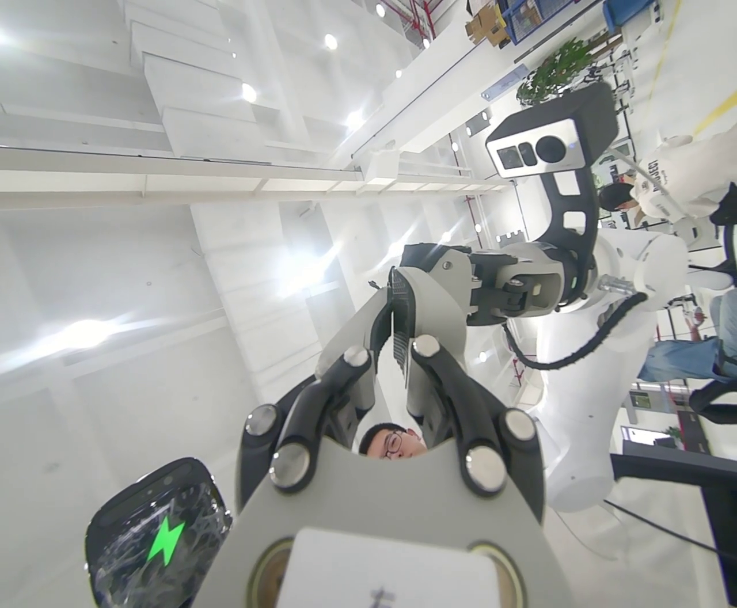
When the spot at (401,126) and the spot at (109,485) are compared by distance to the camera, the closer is the spot at (109,485).
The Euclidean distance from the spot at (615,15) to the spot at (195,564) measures 5.84 metres.
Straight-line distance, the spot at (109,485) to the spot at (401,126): 6.48 metres.
